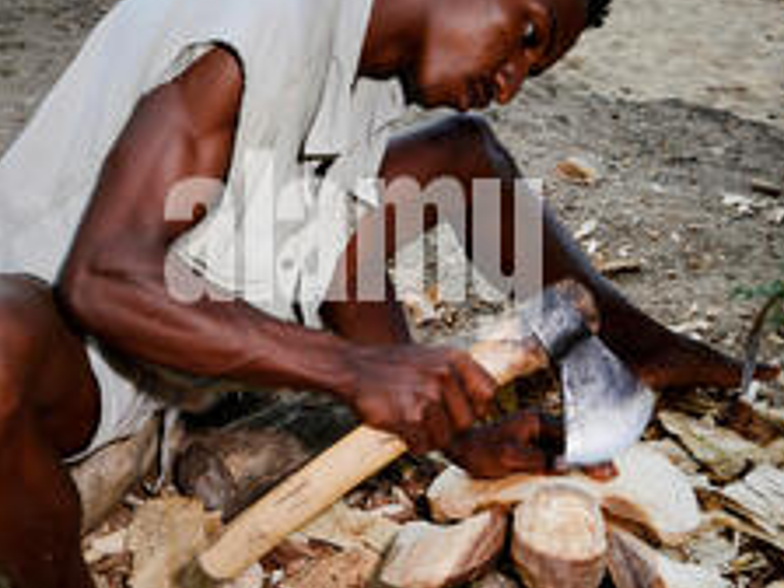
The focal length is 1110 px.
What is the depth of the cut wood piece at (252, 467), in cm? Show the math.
Endpoints: (182, 495), (311, 398)
Physical span: about 36.0 cm
Apparent span = sqrt((311 - 182)^2 + (495 - 398)^2) = 161 px
Depth = focal length * physical span / apparent span = 1110 * 36.0 / 161 = 248.2 cm
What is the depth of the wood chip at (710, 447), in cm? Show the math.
Endpoints: (658, 414), (752, 467)
Physical span: about 26.6 cm
Apparent span = sqrt((752 - 658)^2 + (467 - 414)^2) = 108 px
Depth = focal length * physical span / apparent span = 1110 * 26.6 / 108 = 273.4 cm
